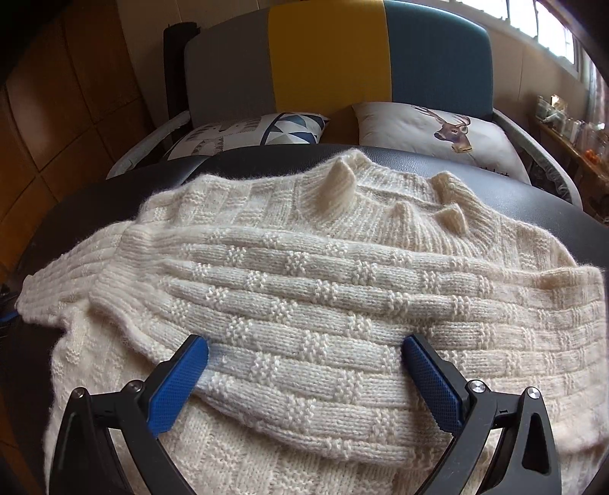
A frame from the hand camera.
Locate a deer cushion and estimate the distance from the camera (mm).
column 438, row 133, 443 millimetres
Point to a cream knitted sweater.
column 324, row 305
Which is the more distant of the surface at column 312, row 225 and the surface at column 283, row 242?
the surface at column 312, row 225
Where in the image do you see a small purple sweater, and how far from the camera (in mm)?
not in this picture
